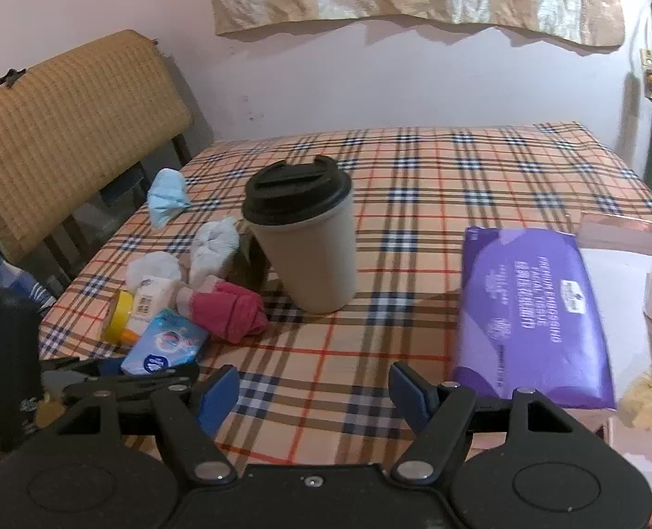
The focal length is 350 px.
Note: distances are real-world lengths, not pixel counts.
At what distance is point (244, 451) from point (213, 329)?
0.352ft

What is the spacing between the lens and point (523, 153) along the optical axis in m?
0.48

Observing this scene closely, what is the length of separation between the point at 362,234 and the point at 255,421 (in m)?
0.23

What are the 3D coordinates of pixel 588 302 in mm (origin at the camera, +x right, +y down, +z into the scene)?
(163, 20, 168)

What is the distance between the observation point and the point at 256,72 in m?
1.03

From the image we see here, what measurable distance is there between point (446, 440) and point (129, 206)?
1.80m

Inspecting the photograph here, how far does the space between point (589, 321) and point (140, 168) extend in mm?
1152

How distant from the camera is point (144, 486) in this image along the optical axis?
4.4 cm

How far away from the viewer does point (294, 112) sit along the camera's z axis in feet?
3.62

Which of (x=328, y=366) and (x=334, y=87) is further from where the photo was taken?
(x=334, y=87)

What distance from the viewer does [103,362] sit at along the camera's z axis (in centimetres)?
23.2

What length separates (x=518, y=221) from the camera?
355 millimetres

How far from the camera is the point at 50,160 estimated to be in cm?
64.4

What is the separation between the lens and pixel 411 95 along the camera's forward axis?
3.156ft

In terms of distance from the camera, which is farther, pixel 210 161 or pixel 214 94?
pixel 214 94

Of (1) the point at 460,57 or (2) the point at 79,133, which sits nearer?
(2) the point at 79,133

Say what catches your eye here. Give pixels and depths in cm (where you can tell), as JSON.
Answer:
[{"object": "white box", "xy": [614, 264]}, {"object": "purple tissue pack", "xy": [530, 315], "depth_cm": 17.2}]

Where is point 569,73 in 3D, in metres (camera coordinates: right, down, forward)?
(0.740, -0.595, 0.730)
